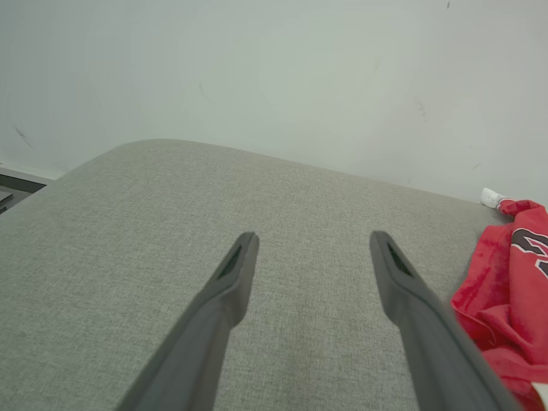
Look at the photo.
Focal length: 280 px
[request] When you look at this picture and think about how far things are from the camera, which would you say is nearer, the spot at pixel 459,82 or the spot at pixel 43,45? Answer in a sentence.
[reply] The spot at pixel 459,82 is nearer the lens.
[request] Estimate how far from the lens the spot at pixel 401,369 is. [centimeters] Answer in a sentence.
[reply] The spot at pixel 401,369 sits about 15.5 cm away.
[request] Taking depth into account, what's the distance between the jersey located at 546,297 and the spot at pixel 448,20? [centimeters] Tell me briefly.
[reply] Approximately 46.9 cm.
